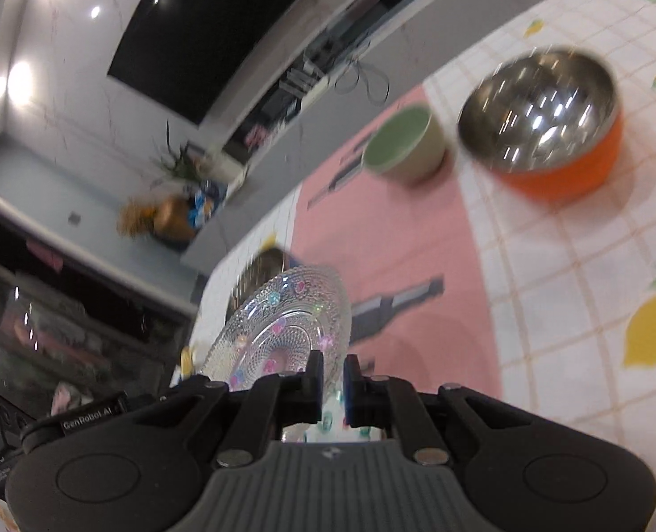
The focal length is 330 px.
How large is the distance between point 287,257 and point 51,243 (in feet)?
8.41

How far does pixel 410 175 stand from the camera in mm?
318

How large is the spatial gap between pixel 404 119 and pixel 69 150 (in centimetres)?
262.2

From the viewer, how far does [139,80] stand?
1.40m

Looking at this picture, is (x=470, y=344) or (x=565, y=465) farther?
(x=470, y=344)

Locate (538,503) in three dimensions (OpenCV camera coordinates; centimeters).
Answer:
(3.4, 3.8, 3.6)

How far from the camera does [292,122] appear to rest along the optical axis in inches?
58.65

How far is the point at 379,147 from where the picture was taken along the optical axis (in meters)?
0.36

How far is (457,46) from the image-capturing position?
1099 millimetres

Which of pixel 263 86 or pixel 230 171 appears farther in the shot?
pixel 230 171

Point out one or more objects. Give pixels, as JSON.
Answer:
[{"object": "like glass plate", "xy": [286, 325]}]

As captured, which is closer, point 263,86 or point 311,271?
point 311,271

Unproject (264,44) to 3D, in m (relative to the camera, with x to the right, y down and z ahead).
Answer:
(-0.318, -1.105, 1.376)

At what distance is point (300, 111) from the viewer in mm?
1474

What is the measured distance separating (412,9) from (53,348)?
3277 millimetres

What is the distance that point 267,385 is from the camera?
0.297 feet

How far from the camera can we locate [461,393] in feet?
0.27

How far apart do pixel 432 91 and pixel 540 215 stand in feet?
0.96
